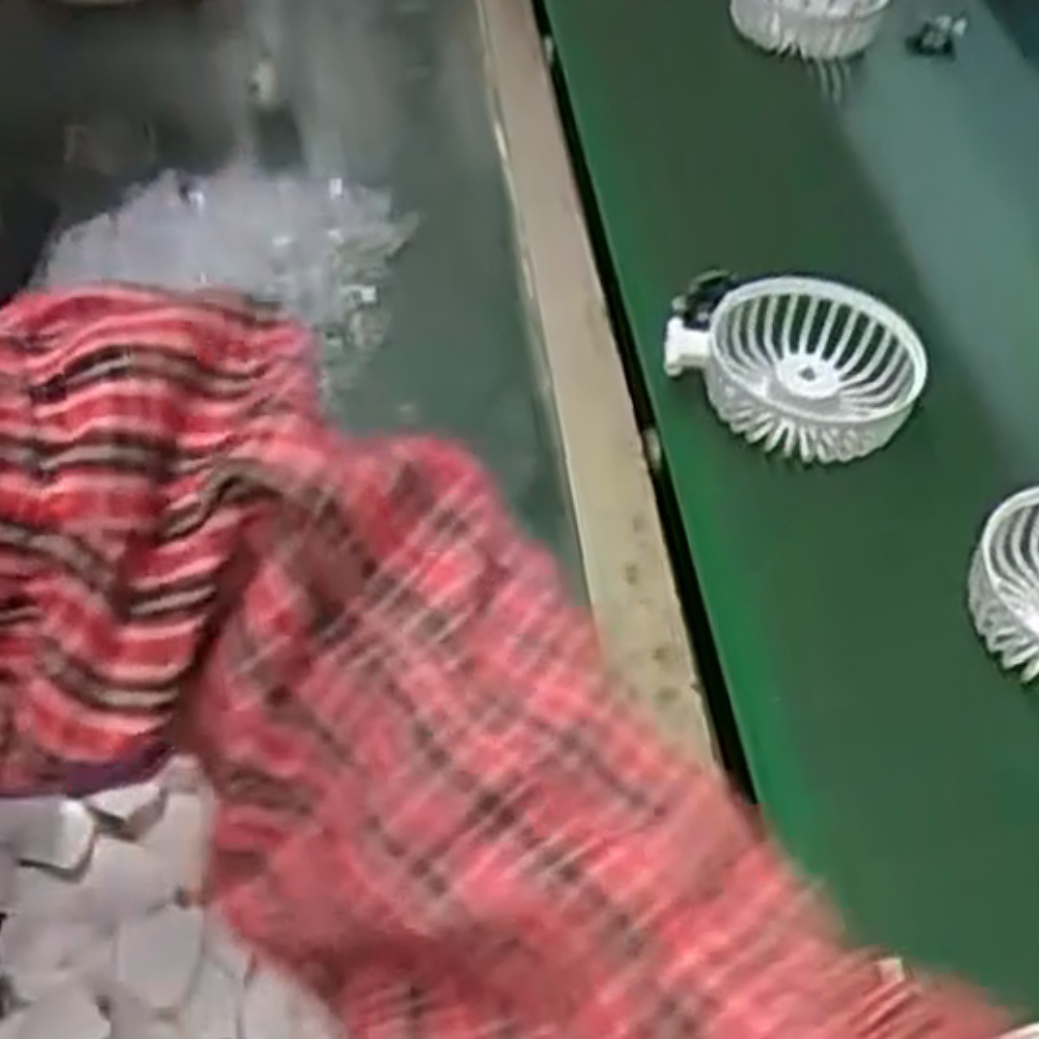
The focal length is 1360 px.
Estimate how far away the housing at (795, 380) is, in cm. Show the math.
Endpoints: (663, 366), (929, 366)
Real span ≈ 11.7 cm
Span in pixels = 929 - 663 = 266 px
Distance from the camera = focal length * real span / span in pixels = 1360 * 11.7 / 266 = 59.8 cm
